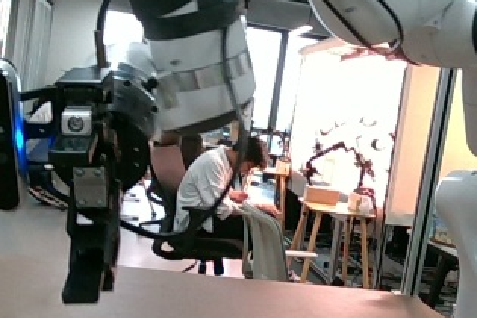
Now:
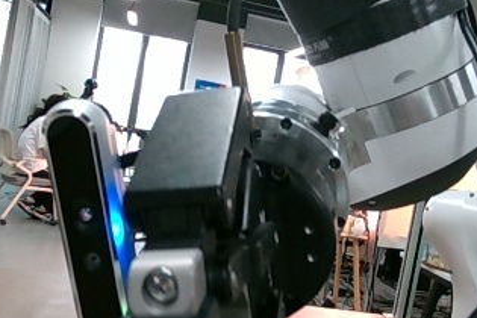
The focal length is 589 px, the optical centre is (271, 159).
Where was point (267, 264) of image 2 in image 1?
moved
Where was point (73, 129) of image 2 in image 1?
moved
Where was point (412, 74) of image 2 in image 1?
moved
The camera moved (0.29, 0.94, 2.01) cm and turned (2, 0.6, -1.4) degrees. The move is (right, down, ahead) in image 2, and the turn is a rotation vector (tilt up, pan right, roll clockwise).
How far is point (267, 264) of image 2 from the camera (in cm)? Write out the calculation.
Same point in image 1: it moved, so can't triangulate
Estimated depth ≈ 20.8 cm
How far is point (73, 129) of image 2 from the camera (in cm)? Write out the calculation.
Same point in image 1: it moved, so can't triangulate
Estimated depth ≈ 19.7 cm
